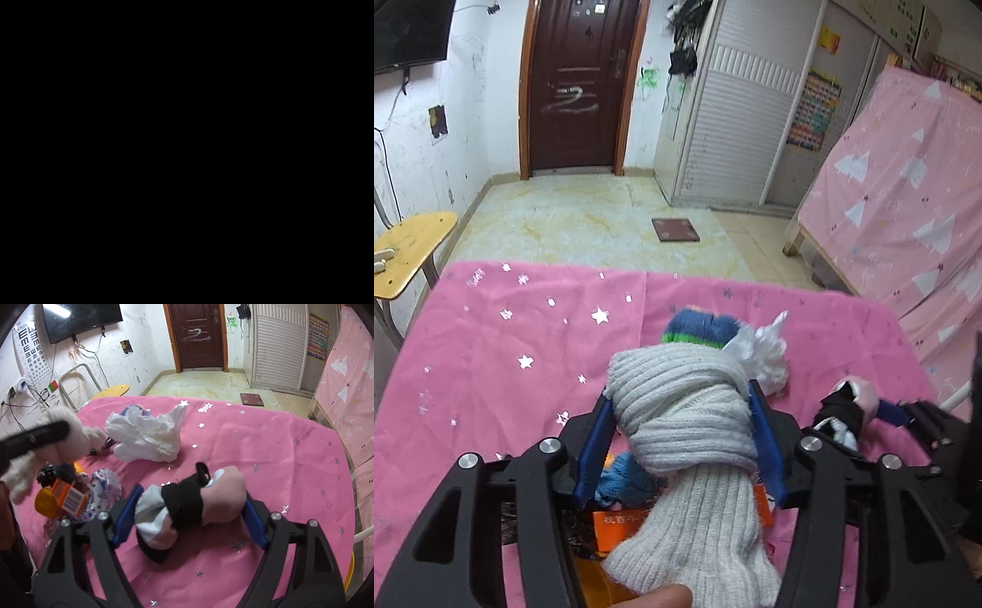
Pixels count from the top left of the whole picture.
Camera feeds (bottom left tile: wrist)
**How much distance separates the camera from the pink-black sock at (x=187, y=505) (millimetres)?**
Roughly 90 millimetres.

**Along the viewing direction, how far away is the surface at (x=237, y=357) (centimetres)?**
Roughly 190.2 centimetres.

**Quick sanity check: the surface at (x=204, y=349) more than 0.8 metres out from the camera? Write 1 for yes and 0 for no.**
1

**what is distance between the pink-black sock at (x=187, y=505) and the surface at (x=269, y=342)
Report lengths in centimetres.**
Roughly 192.9 centimetres.

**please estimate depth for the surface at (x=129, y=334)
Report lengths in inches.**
Roughly 49.4 inches.

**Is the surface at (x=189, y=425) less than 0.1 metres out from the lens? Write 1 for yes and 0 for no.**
0

